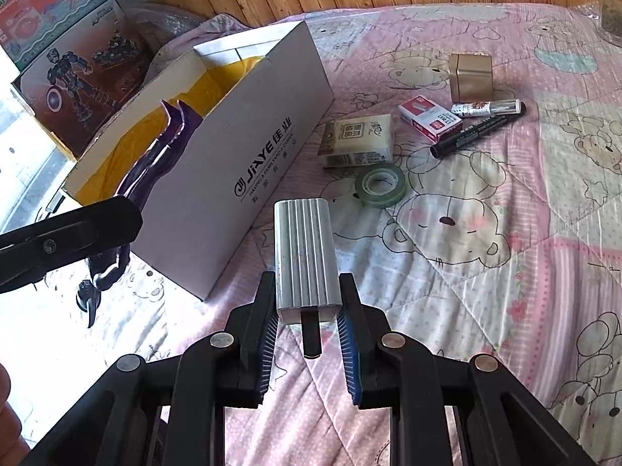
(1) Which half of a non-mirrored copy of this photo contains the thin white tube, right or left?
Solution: Right.
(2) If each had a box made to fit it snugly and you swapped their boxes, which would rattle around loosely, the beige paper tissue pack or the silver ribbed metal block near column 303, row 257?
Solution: The silver ribbed metal block.
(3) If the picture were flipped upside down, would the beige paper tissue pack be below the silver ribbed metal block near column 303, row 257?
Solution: Yes.
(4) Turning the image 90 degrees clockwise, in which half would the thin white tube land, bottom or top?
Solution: Bottom.
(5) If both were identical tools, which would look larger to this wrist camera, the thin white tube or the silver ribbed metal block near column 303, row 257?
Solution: The silver ribbed metal block.
